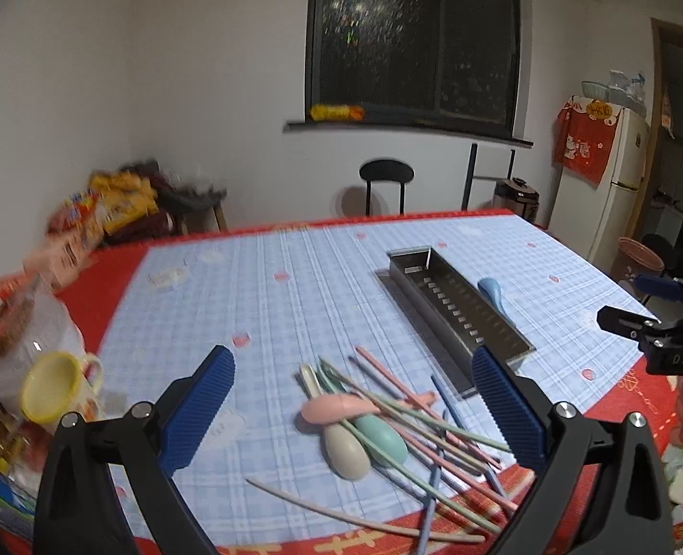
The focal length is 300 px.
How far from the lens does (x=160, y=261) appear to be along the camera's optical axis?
0.553 m

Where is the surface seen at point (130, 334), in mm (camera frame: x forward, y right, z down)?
(372, -330, 92)

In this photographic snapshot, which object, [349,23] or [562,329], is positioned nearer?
[562,329]

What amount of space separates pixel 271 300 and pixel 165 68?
1227mm

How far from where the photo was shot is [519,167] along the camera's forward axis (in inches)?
64.83

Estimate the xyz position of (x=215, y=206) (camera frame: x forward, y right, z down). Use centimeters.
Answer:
(117.8, -54.6, -30.1)

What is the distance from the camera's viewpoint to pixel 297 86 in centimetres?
111.6

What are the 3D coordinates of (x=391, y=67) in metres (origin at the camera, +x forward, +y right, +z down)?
(1.250, 0.251, -1.092)

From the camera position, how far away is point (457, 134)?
1.428m

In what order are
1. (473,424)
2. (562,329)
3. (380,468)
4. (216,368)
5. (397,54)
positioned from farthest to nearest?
1. (397,54)
2. (562,329)
3. (473,424)
4. (380,468)
5. (216,368)

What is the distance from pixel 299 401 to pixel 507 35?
7.310 feet

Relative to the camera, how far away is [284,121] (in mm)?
1192

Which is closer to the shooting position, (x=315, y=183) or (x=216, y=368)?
(x=216, y=368)

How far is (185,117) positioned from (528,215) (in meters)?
1.778

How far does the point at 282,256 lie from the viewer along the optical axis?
1.896ft

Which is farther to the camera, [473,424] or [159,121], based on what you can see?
[159,121]

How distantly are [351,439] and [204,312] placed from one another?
11.84 inches

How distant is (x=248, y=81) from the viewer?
1.045 meters

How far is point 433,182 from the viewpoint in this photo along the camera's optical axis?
61.12 inches

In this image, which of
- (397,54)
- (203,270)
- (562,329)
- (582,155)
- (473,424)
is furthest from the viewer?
(582,155)

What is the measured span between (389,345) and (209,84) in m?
1.282

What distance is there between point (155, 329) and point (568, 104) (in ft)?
7.917

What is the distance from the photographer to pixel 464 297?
17.73 inches
